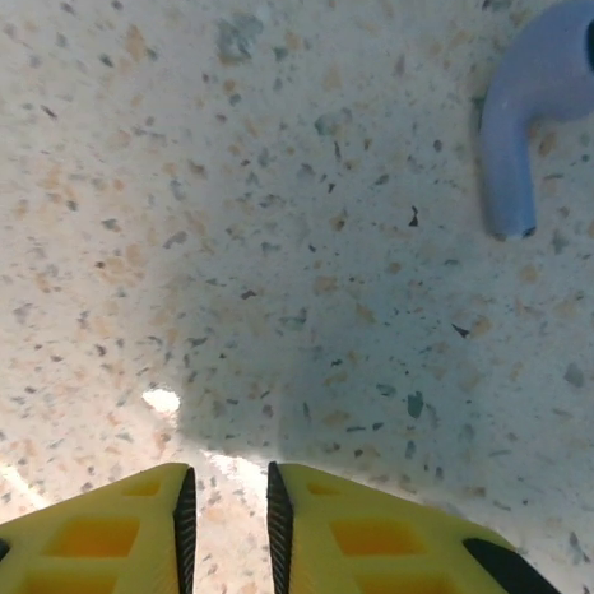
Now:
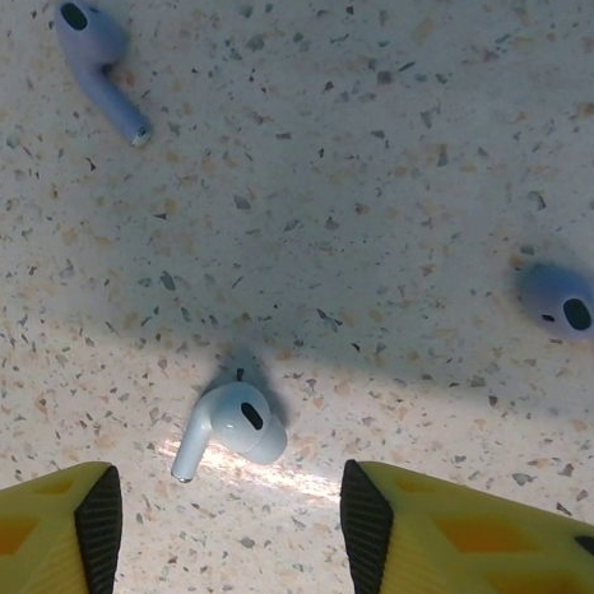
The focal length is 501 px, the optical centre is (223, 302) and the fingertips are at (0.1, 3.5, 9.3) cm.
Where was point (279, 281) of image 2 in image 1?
[551, 480]
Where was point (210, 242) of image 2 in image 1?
[500, 395]
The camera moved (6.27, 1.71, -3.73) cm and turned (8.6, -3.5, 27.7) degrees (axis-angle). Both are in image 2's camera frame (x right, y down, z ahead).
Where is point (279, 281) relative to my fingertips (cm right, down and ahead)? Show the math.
In image 1: (551, 480)
Lens distortion: small
With the camera's turn undone = (551, 480) rotated by (-8.6, 3.5, -27.7) degrees = (680, 375)
Shift in x = 680 − 279 = 401 px
Pixels from centre = 680 − 223 = 457 px
Depth = (focal length × move right − pixels from centre × move ahead) ÷ shift = (501 × 6.27 − 457 × (-3.73)) ÷ 401 = (3141.27 − (-1704.61)) ÷ 401 = 4845.88 ÷ 401 = 12.1 cm
Right of the camera = (x − centre x) × depth ÷ focal length = (279 − 223) × 12.1 ÷ 501 = 1.4 cm
Down from the camera = (y − centre y) × depth ÷ focal length = (281 − 302) × 12.1 ÷ 501 = -0.5 cm
Offset = (right, down, depth) − fingertips = (1.4, -0.5, 12.1) − (0.1, 3.5, 9.3) = (1.3, -4.0, 2.8) cm
If I closed now, would that point be between the fingertips? no
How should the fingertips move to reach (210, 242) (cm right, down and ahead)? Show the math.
In image 1: (500, 395)
Lens distortion: small
With the camera's turn undone = (500, 395) rotated by (-8.6, 3.5, -27.7) degrees = (577, 320)
Shift in x = 577 − 210 = 367 px
Pixels from centre = 577 − 223 = 354 px
Depth = (focal length × move right − pixels from centre × move ahead) ÷ shift = (501 × 6.27 − 354 × (-3.73)) ÷ 367 = (3141.27 − (-1320.42)) ÷ 367 = 4461.69 ÷ 367 = 12.2 cm
Right of the camera = (x − centre x) × depth ÷ focal length = (210 − 223) × 12.2 ÷ 501 = -0.3 cm
Down from the camera = (y − centre y) × depth ÷ focal length = (242 − 302) × 12.2 ÷ 501 = -1.5 cm
Offset = (right, down, depth) − fingertips = (-0.3, -1.5, 12.2) − (0.1, 3.5, 9.3) = (-0.4, -5.0, 2.9) cm
If I closed now, would that point be between the fingertips? no
